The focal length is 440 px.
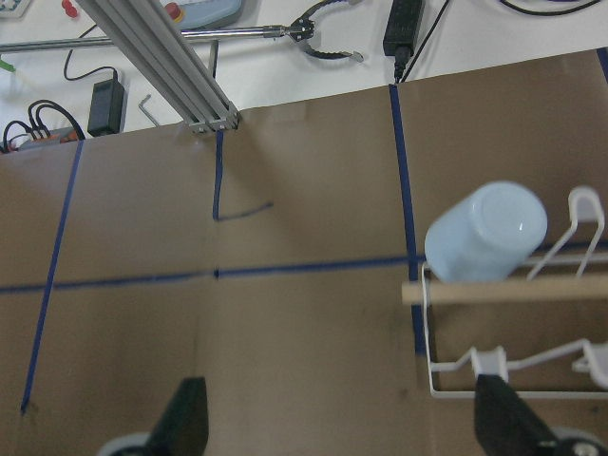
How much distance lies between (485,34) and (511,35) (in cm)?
3.5

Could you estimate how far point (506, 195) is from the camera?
31.6cm

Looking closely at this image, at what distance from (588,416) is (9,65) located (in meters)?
1.13

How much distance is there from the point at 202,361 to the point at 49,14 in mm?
882

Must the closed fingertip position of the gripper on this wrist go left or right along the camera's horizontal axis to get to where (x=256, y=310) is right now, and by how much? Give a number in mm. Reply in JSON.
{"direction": "left", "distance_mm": 68}

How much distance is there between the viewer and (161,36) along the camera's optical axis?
1.508 ft

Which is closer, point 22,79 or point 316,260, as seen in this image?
point 316,260

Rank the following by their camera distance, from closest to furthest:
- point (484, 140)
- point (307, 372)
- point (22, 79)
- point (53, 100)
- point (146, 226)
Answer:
point (307, 372) → point (484, 140) → point (146, 226) → point (53, 100) → point (22, 79)

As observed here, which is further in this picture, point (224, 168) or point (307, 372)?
point (224, 168)

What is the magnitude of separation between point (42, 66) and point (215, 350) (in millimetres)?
755

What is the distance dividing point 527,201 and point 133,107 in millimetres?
685

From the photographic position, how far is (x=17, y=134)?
0.78 metres

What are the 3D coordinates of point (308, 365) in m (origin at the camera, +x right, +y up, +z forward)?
(0.002, -0.146, 0.469)

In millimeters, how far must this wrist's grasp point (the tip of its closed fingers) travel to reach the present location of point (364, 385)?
307

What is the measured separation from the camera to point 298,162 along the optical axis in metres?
0.56

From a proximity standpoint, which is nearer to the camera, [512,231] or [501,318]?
[512,231]

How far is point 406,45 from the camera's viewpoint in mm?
640

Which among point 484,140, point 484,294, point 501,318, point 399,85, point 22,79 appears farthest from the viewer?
point 22,79

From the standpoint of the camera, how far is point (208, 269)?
0.54 meters

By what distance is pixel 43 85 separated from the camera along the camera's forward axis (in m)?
0.88

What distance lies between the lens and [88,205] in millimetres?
635

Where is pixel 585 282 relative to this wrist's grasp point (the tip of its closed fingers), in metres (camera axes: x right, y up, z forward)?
(0.160, 0.024, 0.110)

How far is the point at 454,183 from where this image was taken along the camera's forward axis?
1.618ft

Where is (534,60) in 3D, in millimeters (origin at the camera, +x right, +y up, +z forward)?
(268, 197, 518)

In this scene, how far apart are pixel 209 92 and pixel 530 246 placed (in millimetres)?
407

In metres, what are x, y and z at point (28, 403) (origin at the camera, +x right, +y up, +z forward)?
(-0.348, -0.220, 0.551)

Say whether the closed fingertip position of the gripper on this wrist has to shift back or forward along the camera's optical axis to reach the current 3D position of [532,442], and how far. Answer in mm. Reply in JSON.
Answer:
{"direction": "back", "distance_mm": 51}
